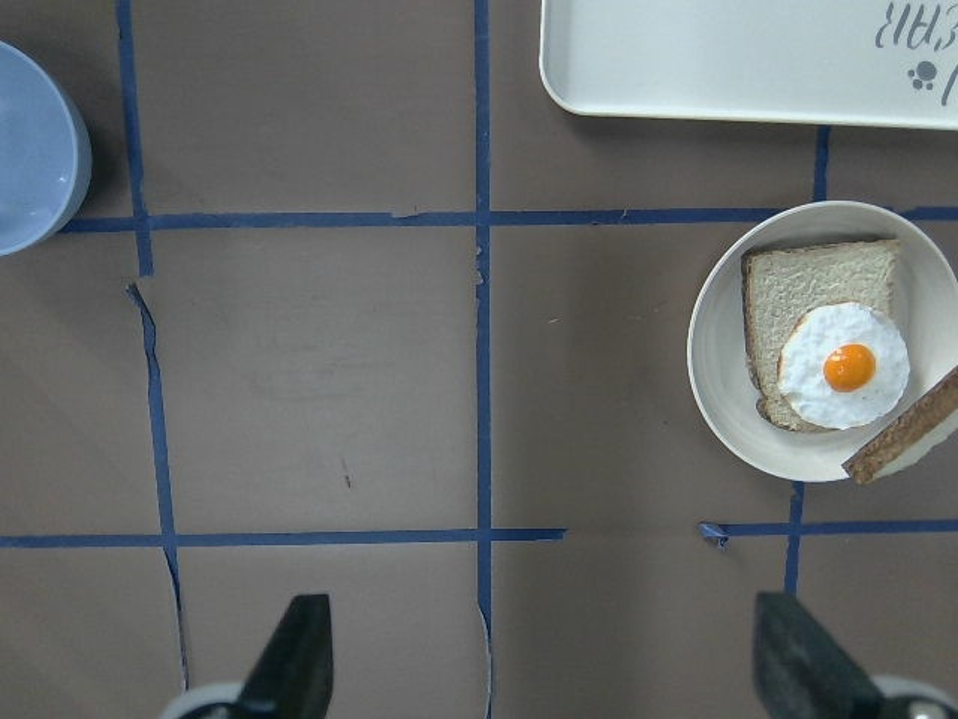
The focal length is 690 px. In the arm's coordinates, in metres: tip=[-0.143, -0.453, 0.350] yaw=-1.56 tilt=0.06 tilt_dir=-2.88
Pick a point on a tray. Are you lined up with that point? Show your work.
Tray: pixel (767, 60)
Spot straight below the gripper: (493, 361)
Offset right in the image ≈ 0.190 m
Offset up in the image ≈ 0.209 m
Image right, in the arm's axes = (cos(yaw), sin(yaw)) = (cos(-1.56), sin(-1.56)) = (0.011, -1.000)
Image up, in the arm's axes = (-sin(yaw), cos(yaw)) = (1.000, 0.011)
Move = offset right × image right + offset up × image up = 0.190 × (0.011, -1.000) + 0.209 × (1.000, 0.011) = (0.211, -0.188) m
Target = tip + move = (-0.143, -0.453) + (0.211, -0.188) = (0.068, -0.641) m
Length of the move = √(0.211² + (-0.188)²) = 0.283 m
Lined up (within 0.02 m)? 0.283 ≥ 0.02, so no
